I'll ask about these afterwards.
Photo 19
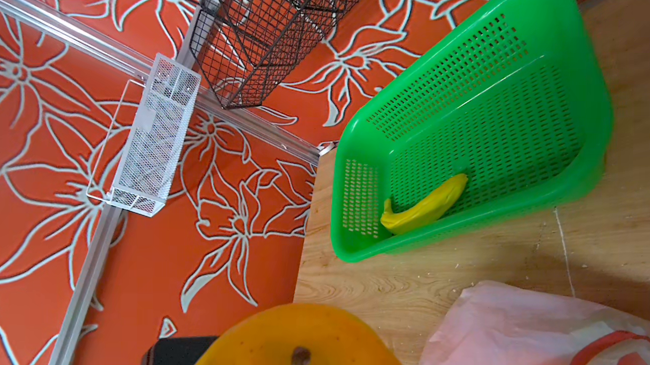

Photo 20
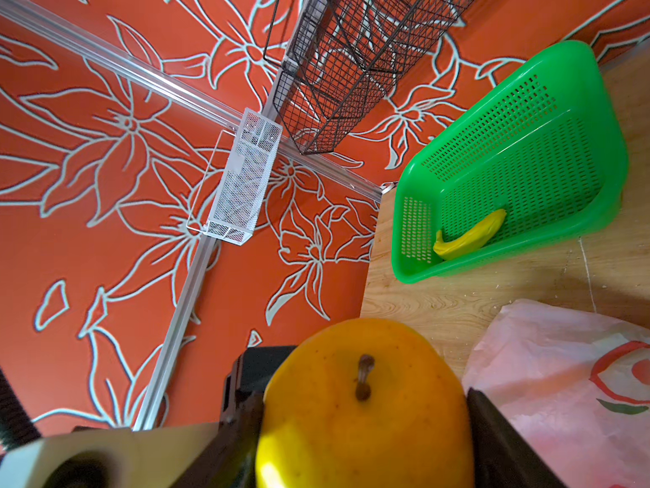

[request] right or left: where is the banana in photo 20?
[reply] Right
